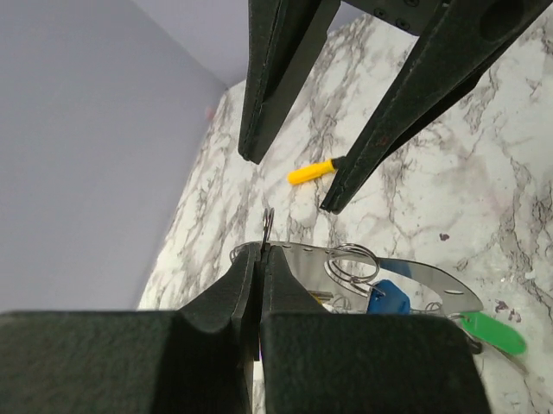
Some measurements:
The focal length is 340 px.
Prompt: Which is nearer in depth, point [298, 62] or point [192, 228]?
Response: point [298, 62]

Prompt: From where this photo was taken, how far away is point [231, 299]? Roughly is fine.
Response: roughly 0.09 meters

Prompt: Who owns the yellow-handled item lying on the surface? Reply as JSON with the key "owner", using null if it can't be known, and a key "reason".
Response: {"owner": null, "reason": "The photo can't show who owns it."}

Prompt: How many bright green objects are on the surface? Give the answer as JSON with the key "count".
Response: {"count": 1}

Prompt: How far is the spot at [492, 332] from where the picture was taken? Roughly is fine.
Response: roughly 0.25 meters

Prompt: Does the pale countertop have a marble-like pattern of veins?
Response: Yes, the pale surface has darker marble-like veins running across it.

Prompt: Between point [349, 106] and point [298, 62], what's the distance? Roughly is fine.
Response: roughly 0.42 meters

